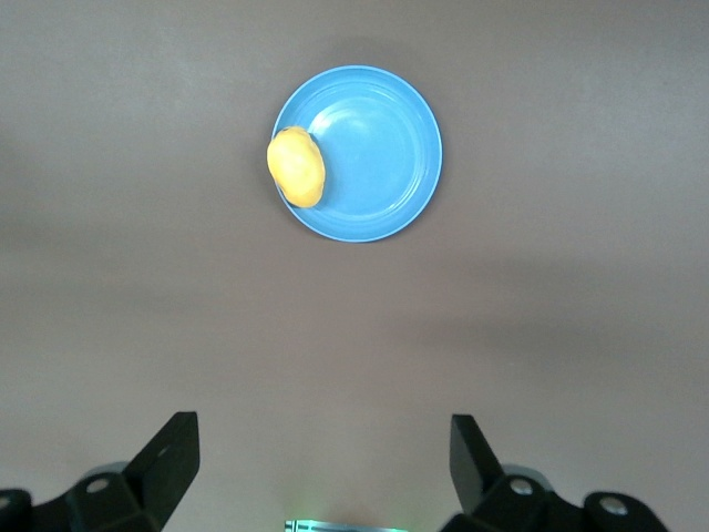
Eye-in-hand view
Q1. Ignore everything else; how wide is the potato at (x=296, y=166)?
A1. 2.3 inches

